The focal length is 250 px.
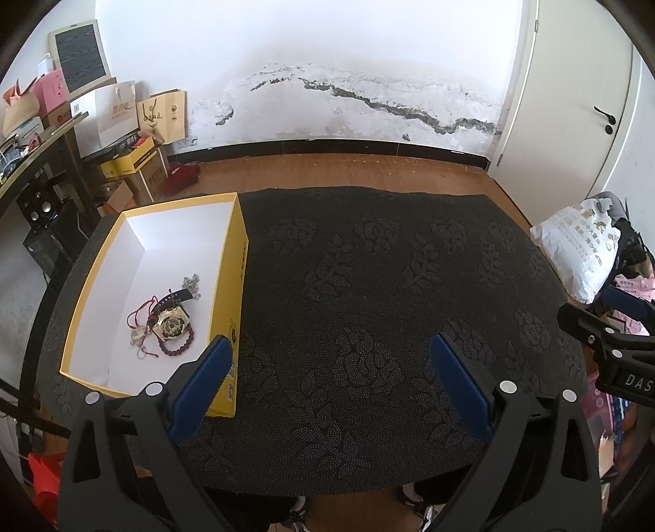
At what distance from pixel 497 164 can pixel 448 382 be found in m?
2.070

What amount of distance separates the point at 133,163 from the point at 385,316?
53.69 inches

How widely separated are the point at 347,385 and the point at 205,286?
26.5 cm

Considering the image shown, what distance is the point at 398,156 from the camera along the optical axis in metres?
1.630

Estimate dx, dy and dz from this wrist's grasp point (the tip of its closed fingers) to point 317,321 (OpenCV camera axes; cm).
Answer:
(-1.5, 4.6, 22.0)

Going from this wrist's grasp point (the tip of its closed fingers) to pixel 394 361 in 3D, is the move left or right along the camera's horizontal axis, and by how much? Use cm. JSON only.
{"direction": "right", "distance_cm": 8.9}

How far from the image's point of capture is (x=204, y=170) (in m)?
1.461

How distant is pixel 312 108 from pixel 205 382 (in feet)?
5.350

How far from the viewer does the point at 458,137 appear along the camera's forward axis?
151.4 centimetres

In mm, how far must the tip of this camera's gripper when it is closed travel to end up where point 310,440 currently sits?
209

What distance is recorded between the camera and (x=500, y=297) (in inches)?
15.08

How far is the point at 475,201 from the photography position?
22.70 inches

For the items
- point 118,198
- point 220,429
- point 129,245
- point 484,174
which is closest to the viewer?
point 220,429

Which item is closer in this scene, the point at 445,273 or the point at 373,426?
the point at 373,426

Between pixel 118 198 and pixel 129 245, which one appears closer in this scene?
pixel 129 245

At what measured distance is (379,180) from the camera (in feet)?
4.648

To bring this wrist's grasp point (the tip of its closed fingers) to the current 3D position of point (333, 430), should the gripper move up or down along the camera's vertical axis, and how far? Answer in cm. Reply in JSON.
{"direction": "down", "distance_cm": 16.4}

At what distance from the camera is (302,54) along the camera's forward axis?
106.6cm

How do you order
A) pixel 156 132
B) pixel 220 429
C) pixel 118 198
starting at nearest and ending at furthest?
pixel 220 429
pixel 118 198
pixel 156 132

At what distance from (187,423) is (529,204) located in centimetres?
191.0

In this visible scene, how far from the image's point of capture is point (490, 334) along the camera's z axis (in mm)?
337

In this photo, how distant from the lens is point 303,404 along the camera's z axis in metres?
0.275

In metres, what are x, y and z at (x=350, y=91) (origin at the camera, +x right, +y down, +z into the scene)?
(0.136, -1.067, 1.276)

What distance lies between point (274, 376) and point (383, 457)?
174 millimetres

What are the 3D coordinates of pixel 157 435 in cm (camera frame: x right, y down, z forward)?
(-4.6, 4.6, 4.4)

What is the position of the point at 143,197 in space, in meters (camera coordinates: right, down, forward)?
(-1.051, -0.382, 1.108)
